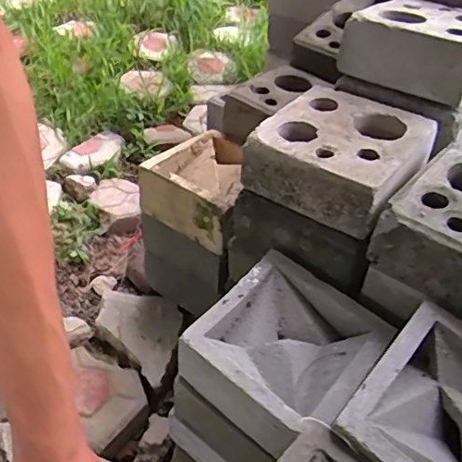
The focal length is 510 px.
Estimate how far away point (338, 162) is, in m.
0.70
